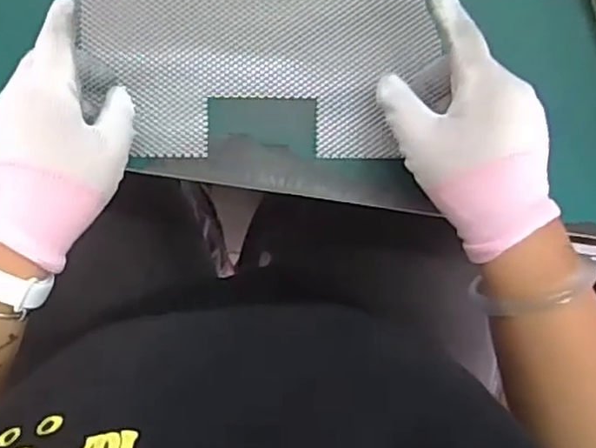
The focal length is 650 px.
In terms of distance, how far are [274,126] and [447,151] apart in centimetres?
12.2

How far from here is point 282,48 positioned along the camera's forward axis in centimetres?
45.5

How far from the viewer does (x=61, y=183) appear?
0.360 metres

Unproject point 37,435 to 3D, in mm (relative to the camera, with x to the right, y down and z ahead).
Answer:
(-105, 85, 258)

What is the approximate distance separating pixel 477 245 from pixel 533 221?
3.6cm

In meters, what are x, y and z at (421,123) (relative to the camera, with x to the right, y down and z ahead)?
(0.075, -0.062, 0.407)

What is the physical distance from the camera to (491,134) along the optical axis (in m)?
0.385

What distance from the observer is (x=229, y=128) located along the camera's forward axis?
1.484 feet

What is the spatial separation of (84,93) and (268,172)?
0.134 m

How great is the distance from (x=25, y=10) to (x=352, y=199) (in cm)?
25.7

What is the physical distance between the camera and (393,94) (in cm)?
41.9

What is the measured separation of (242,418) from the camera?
0.904ft

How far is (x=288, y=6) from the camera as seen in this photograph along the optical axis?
457 mm

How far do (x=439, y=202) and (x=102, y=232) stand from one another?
0.997 feet

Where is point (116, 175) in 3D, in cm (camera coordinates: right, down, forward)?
(-11.1, -3.0, 38.9)

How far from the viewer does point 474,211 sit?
39.9cm

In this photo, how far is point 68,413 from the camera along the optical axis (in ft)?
0.882

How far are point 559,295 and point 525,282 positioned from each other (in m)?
0.020
